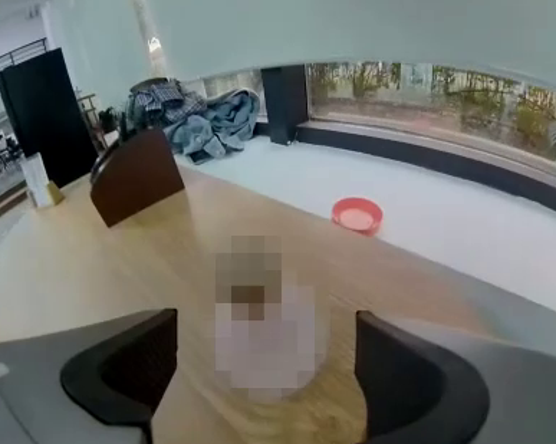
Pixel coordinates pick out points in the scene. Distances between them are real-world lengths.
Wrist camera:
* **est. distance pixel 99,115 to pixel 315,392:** 2680 millimetres
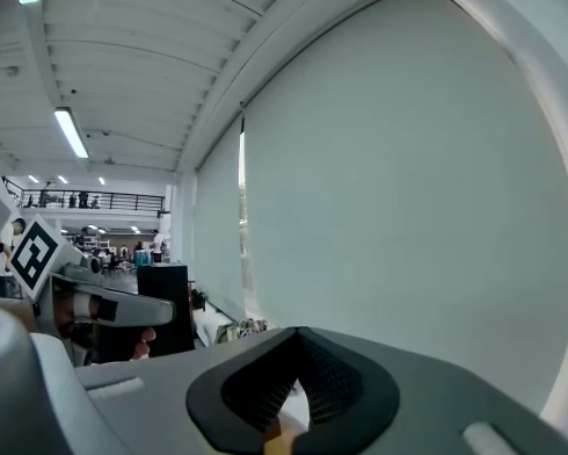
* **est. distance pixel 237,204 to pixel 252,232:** 374 millimetres
